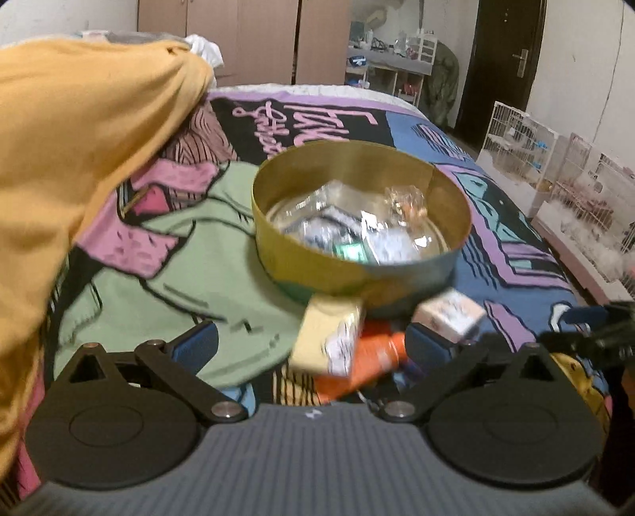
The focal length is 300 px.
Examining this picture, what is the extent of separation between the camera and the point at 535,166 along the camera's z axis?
145.7 cm

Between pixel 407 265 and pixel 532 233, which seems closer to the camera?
pixel 407 265

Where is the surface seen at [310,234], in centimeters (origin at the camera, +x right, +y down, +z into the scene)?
(-0.5, -2.2, 37.0)

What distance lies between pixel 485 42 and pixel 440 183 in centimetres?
290.2

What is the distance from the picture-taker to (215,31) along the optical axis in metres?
1.618

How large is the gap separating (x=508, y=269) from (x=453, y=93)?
309.0 centimetres

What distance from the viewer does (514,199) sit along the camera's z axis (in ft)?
5.259

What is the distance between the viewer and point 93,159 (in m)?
0.342

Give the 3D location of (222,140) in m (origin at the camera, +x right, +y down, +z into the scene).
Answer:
(-0.199, -0.242, 0.586)

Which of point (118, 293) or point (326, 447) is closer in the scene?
point (326, 447)

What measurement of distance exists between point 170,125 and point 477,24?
3180 millimetres

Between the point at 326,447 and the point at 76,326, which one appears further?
the point at 76,326

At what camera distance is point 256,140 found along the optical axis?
0.584 m

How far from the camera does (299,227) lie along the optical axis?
0.386 m

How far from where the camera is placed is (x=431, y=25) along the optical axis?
223.7 centimetres

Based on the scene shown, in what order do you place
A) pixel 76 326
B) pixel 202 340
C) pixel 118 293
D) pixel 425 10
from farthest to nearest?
pixel 425 10
pixel 118 293
pixel 76 326
pixel 202 340

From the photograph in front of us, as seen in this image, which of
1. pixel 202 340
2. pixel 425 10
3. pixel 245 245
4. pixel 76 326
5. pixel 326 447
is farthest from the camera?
pixel 425 10

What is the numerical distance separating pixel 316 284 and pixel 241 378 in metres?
0.115

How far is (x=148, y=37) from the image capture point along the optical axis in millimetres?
625

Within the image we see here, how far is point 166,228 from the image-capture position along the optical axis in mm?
366

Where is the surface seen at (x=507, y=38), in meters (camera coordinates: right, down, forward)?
(1.721, -1.905, 1.673)

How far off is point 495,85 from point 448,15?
100.9 centimetres

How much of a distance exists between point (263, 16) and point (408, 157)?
2002 millimetres
